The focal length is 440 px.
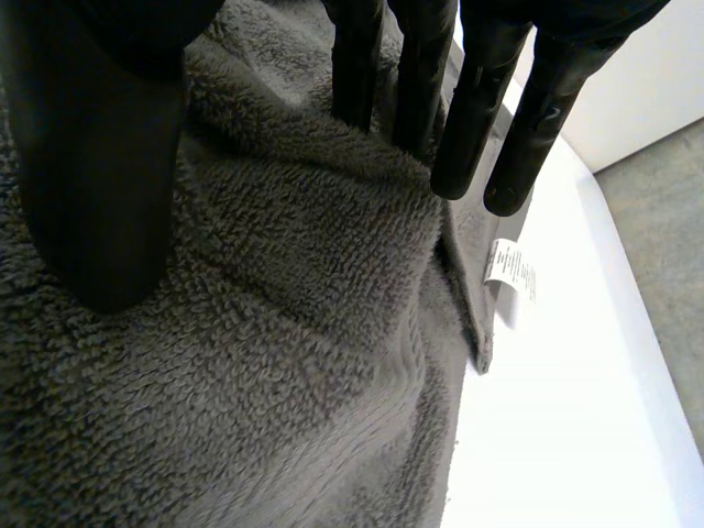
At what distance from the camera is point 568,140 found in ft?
2.40

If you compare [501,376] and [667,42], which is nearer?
[501,376]

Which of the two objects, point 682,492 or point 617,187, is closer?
point 682,492

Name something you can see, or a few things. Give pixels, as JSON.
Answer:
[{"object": "towel", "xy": [275, 331]}]

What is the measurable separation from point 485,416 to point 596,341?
0.782 ft

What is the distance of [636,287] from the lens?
62.7 centimetres

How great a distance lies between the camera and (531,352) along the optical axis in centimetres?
28.5

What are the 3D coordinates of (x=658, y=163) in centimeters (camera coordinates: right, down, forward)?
(51.5, -16.1, 71.3)

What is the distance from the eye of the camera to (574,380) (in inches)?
12.37

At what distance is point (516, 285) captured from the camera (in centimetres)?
25.9

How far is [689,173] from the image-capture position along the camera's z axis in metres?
0.67

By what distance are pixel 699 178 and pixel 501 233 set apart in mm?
565

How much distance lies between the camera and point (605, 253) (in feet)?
1.92

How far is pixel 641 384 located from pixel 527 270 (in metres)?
0.29

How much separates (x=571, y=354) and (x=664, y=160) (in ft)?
1.86

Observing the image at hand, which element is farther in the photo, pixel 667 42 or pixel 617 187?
pixel 617 187

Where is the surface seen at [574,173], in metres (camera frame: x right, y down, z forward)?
(0.351, -0.135, 0.668)

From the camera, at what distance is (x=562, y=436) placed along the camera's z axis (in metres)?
0.27
